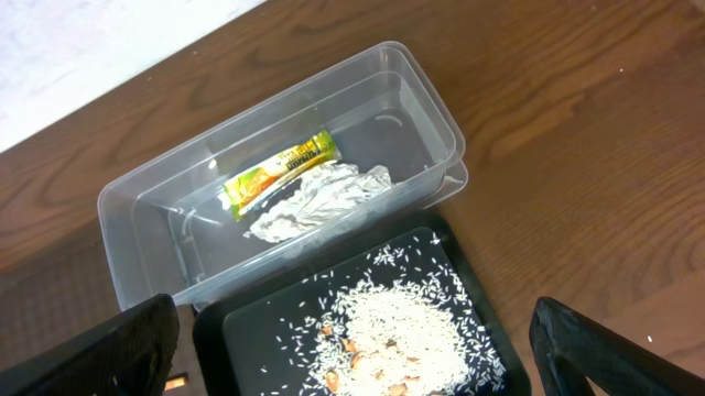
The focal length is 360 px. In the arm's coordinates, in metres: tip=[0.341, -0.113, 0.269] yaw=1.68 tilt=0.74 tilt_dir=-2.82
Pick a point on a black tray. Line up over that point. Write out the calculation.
Black tray: at (238, 328)
Where the gripper would land: (401, 311)
Error right in the image: about -0.171 m
Error up in the image: about -0.019 m
Image right, in the arm's axes = (cos(yaw), sin(yaw)) = (cos(1.68), sin(1.68)) = (-0.109, 0.994)
Image up, in the arm's axes = (-sin(yaw), cos(yaw)) = (-0.994, -0.109)
Move = error right * image right + error up * image up = -0.171 * (-0.109, 0.994) + (-0.019) * (-0.994, -0.109) = (0.038, -0.168) m
Target = tip + move = (0.341, -0.113) + (0.038, -0.168) = (0.379, -0.281) m
Distance to move = sqrt(0.038^2 + (-0.168)^2) = 0.172 m
Lined up already (within 0.02 m)? 0.172 >= 0.02, so no
